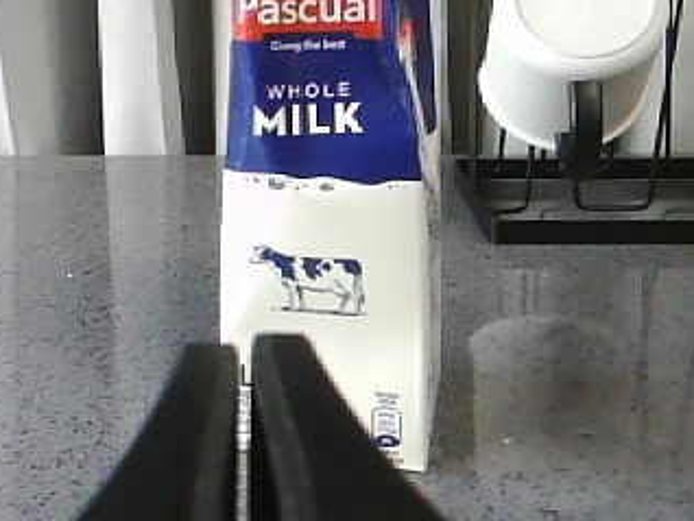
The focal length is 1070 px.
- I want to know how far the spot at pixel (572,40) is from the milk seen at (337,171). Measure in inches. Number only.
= 9.5
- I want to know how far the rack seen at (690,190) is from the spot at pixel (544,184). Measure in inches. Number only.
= 3.5
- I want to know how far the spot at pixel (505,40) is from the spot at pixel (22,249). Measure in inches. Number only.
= 11.4
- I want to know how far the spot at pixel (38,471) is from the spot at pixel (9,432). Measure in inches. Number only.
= 1.3
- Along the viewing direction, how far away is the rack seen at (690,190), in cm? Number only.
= 69.3
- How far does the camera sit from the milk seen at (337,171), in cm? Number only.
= 34.9
